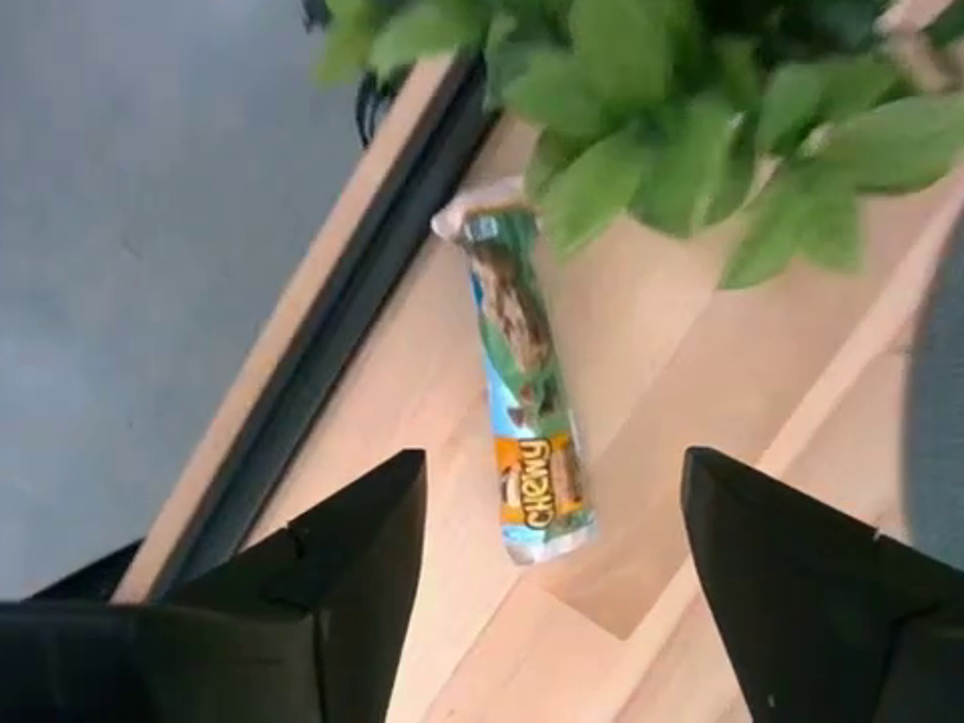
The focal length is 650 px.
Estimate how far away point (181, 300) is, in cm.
77.2
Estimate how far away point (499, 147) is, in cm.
23.5
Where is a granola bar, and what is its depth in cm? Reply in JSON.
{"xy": [527, 382], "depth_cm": 21.8}
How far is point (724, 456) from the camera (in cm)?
10.2
